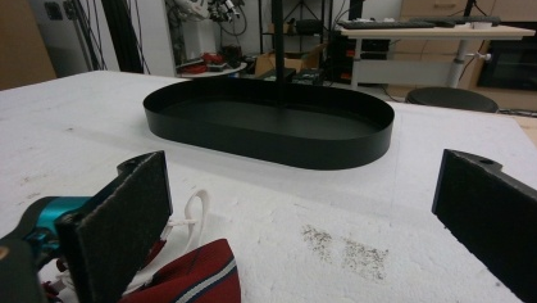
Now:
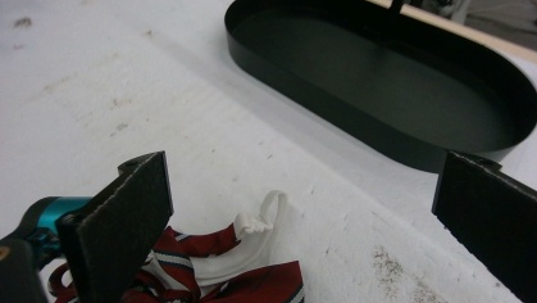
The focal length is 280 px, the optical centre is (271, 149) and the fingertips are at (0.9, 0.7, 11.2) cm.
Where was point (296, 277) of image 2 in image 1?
[226, 252]
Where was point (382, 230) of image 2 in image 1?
[306, 214]
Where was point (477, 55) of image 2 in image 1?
[347, 97]
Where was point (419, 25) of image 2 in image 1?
[302, 87]
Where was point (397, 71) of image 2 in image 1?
[297, 118]
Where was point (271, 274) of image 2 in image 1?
[199, 255]
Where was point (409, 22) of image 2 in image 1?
[294, 87]
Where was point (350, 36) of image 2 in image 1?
[254, 106]
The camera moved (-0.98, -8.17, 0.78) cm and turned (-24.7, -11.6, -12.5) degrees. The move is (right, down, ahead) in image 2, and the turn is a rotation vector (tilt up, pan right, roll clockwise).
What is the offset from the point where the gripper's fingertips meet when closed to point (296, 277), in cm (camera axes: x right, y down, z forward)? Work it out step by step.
In image 1: (226, 252)
Lens distortion: small
With the camera's turn undone = (226, 252) rotated by (24.7, 11.6, 12.5) degrees = (277, 122)
Shift in y = 122 - 277 = -155 px
Pixels from centre = 122 - 149 = -27 px
Depth = (focal length * move down - pixels from centre * move ahead) / shift = (280 * (-8.17) - (-27) * 0.78) / (-155) = (-2287.6 - (-21.06)) / (-155) = -2266.54 / (-155) = 14.6 cm
Right of the camera = (x - centre x) * depth / focal length = (296 - 271) * 14.6 / 280 = 1.3 cm
Down from the camera = (y - centre y) * depth / focal length = (277 - 149) * 14.6 / 280 = 6.7 cm
From the fingertips = (right, down, depth) - fingertips = (1.3, 6.7, 14.6) - (0.9, 0.7, 11.2) = (0.4, 6.0, 3.4) cm
Between the fingers? no
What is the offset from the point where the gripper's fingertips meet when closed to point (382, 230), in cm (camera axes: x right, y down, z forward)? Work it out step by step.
In image 1: (306, 214)
Lens distortion: small
With the camera's turn undone = (306, 214) rotated by (24.7, 11.6, 12.5) degrees = (363, 105)
Shift in y = 105 - 230 = -125 px
Pixels from centre = 105 - 149 = -44 px
Depth = (focal length * move down - pixels from centre * move ahead) / shift = (280 * (-8.17) - (-44) * 0.78) / (-125) = (-2287.6 - (-34.32)) / (-125) = -2253.28 / (-125) = 18.0 cm
Right of the camera = (x - centre x) * depth / focal length = (382 - 271) * 18.0 / 280 = 7.1 cm
Down from the camera = (y - centre y) * depth / focal length = (230 - 149) * 18.0 / 280 = 5.2 cm
From the fingertips = (right, down, depth) - fingertips = (7.1, 5.2, 18.0) - (0.9, 0.7, 11.2) = (6.2, 4.5, 6.8) cm
Between the fingers? no
